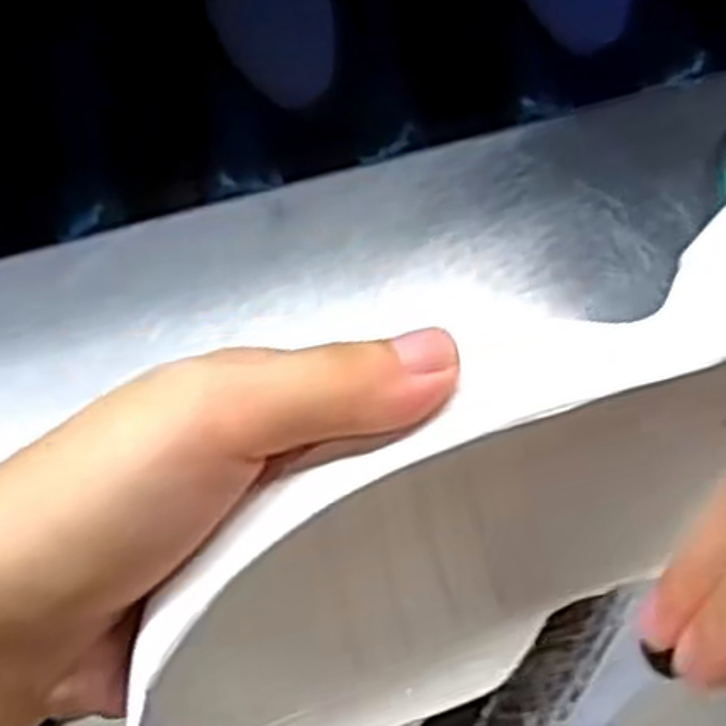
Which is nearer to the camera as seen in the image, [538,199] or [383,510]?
[383,510]

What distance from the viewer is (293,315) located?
614 millimetres

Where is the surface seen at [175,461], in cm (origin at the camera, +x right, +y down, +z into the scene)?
(-3.3, 1.7, 20.3)

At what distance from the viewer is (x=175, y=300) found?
62.9 cm

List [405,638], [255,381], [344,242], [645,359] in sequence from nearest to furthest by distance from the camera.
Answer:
[255,381]
[645,359]
[405,638]
[344,242]

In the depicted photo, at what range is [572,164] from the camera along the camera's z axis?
648 millimetres

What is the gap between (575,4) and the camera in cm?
71.6

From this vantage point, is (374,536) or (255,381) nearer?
(255,381)

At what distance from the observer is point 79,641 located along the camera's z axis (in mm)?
217

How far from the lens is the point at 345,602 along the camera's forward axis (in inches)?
10.04

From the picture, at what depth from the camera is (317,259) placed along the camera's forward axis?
0.630m

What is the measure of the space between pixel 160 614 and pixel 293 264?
0.427m

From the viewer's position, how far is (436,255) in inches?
24.67

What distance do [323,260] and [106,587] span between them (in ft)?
1.412

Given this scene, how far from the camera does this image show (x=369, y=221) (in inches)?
24.83

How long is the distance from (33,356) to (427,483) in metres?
0.420

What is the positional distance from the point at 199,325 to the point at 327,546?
1.293ft

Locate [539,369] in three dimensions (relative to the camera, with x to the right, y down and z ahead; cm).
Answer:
(3.8, 0.1, 24.2)

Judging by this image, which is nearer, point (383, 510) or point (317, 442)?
point (317, 442)

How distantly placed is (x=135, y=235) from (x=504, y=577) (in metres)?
0.404

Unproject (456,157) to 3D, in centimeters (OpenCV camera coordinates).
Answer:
(5.3, -11.7, 63.4)

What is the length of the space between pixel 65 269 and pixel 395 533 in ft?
1.374

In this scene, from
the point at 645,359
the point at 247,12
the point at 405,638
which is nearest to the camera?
the point at 645,359
